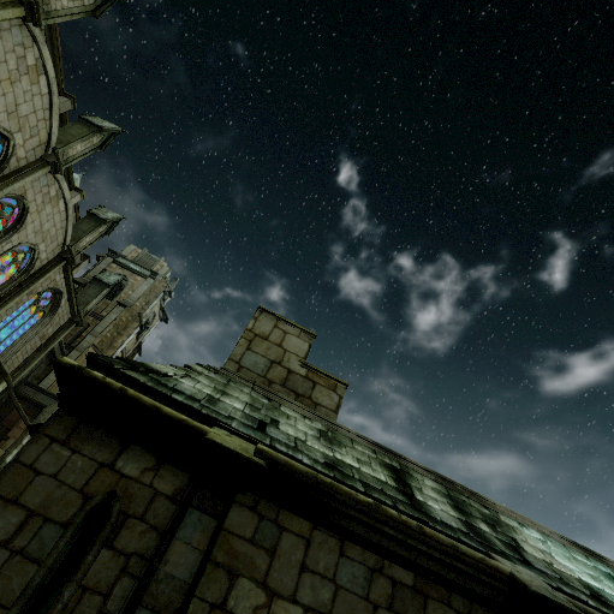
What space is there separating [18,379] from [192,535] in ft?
82.8

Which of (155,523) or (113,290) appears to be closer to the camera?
(155,523)

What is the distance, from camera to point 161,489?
3.80 meters

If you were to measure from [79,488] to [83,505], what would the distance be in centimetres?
17

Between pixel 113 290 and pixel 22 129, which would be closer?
pixel 22 129

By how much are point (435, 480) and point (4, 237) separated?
20799 mm

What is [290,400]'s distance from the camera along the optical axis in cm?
658

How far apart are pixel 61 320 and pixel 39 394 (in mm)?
5207

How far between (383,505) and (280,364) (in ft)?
10.7

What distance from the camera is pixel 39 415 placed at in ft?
76.1

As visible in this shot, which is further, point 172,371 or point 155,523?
point 172,371

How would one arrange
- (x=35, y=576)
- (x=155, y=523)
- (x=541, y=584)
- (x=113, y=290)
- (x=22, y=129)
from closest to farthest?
(x=35, y=576) < (x=155, y=523) < (x=541, y=584) < (x=22, y=129) < (x=113, y=290)

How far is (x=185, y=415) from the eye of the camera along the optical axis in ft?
14.6

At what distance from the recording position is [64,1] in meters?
15.6

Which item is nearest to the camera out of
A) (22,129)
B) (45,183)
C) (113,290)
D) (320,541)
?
(320,541)

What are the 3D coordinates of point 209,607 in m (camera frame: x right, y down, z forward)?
(-0.88, 2.71, 3.20)

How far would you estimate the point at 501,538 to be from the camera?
5.44 meters

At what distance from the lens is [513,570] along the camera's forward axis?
4.25m

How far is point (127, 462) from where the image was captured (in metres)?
3.85

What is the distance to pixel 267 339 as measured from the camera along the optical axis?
24.4ft

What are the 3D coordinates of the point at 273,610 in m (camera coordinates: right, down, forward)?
(-0.32, 2.85, 3.35)

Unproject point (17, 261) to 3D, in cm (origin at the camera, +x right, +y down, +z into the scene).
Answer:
(-1495, -225, 1930)

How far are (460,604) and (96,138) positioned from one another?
24338mm
